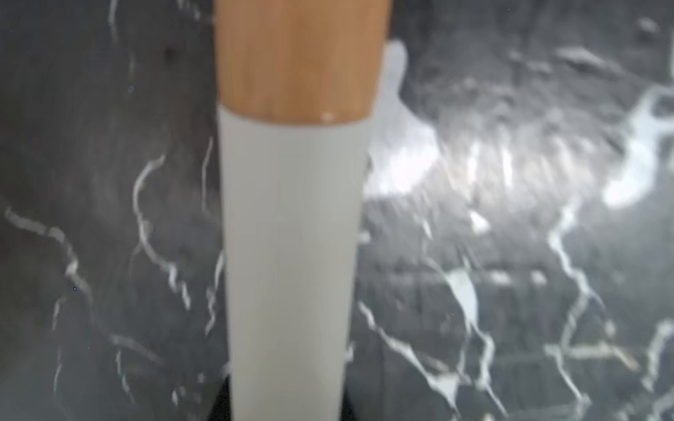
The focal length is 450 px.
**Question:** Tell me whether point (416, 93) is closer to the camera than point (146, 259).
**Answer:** yes

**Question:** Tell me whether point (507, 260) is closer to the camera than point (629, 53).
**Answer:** no

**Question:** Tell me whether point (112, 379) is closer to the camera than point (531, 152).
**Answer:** no

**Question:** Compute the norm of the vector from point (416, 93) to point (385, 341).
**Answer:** 2.4 inches

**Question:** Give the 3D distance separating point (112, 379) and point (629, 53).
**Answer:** 5.4 inches

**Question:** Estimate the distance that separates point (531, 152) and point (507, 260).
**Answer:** 1.0 inches

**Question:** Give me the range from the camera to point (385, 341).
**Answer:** 4.6 inches

